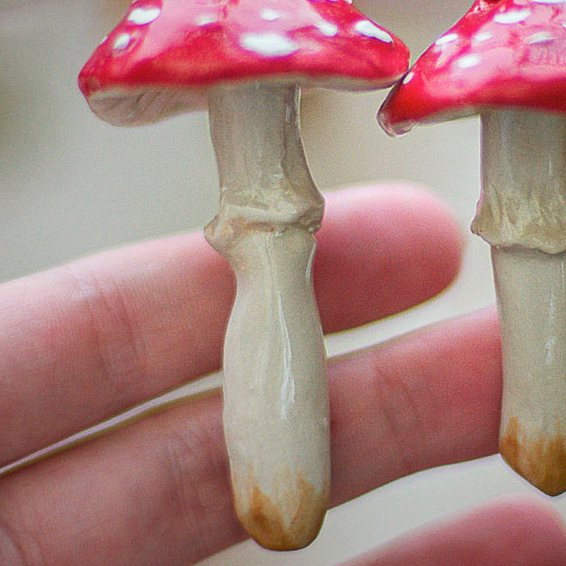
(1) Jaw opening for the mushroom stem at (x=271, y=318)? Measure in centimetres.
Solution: 1.1 centimetres
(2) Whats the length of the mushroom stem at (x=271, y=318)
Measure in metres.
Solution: 0.059 metres
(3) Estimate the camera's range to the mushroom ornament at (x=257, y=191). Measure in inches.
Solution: 6.4 inches
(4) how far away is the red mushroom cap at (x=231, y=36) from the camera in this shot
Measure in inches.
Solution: 5.8 inches
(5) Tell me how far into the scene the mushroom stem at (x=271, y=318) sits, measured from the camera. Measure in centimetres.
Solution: 16.2 centimetres
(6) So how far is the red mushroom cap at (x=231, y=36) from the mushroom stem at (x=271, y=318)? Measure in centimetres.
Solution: 3.7 centimetres
